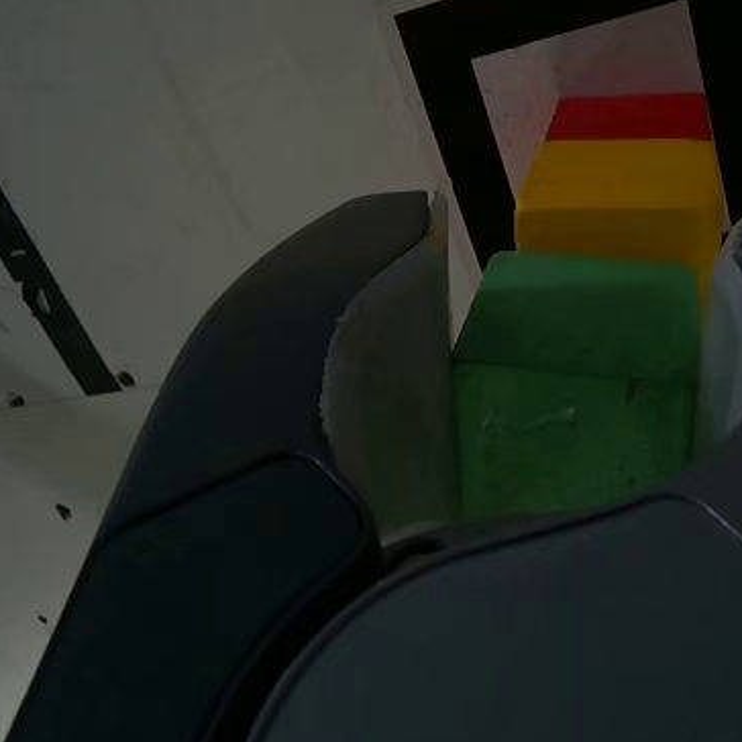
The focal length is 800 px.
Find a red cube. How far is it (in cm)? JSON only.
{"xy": [630, 117], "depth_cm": 20.8}
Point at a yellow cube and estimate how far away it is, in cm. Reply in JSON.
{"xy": [622, 192], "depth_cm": 15.2}
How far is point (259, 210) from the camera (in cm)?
27.4
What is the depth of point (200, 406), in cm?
7.9
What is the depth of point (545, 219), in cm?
14.9
